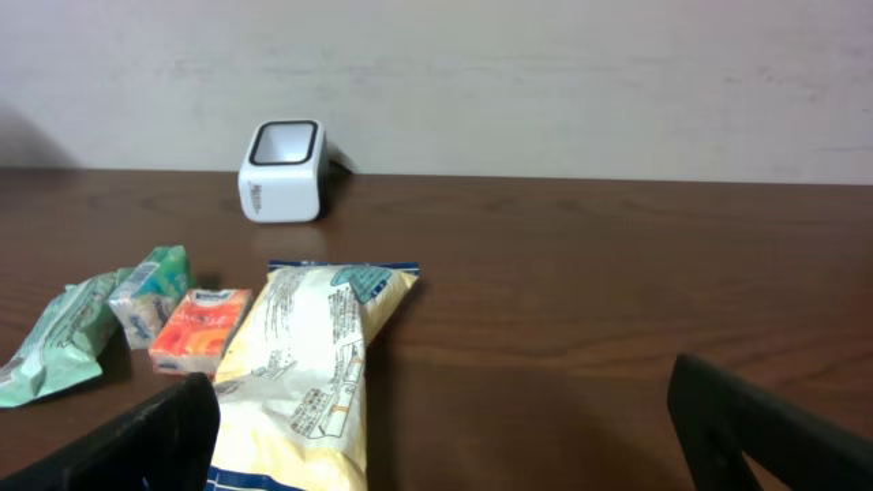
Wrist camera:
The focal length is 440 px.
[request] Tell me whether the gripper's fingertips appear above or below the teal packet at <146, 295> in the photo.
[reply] below
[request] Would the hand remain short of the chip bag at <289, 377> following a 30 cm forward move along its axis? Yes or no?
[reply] no
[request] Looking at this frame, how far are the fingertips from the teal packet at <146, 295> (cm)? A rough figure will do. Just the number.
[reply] 31
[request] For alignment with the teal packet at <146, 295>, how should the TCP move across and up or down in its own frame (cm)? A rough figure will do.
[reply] left 21, down 10
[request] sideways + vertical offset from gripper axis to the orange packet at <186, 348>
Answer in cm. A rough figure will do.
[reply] left 17, down 12
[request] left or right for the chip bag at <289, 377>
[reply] left
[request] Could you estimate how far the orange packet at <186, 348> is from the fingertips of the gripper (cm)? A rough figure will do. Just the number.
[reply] 27
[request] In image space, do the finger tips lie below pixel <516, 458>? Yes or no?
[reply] no
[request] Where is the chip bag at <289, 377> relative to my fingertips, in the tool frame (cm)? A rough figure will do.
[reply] left 9, down 11, forward 13
